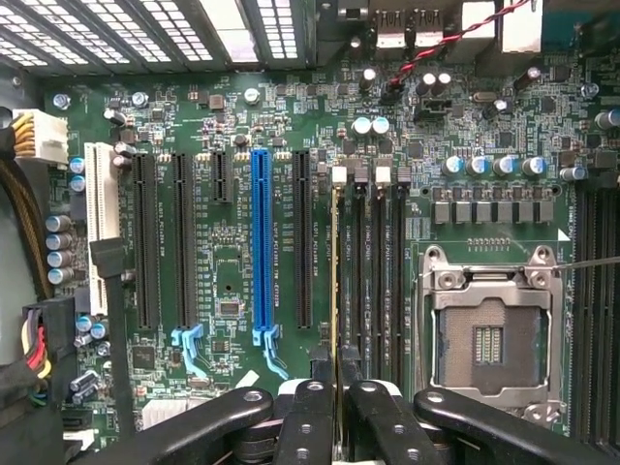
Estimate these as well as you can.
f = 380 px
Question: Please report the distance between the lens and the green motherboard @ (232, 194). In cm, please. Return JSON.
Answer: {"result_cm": 19.4}

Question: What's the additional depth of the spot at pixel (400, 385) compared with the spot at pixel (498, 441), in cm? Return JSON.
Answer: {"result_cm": 11.2}

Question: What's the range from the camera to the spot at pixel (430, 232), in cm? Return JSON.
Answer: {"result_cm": 19.4}

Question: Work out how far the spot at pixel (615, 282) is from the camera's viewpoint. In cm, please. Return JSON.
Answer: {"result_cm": 19.2}

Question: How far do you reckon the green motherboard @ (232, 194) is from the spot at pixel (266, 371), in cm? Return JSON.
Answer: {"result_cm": 9.4}

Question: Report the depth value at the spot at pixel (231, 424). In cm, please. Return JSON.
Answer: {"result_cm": 8.8}

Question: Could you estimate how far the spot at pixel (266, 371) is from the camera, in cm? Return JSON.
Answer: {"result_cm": 20.1}

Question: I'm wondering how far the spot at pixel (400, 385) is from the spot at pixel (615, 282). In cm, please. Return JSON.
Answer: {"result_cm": 12.1}

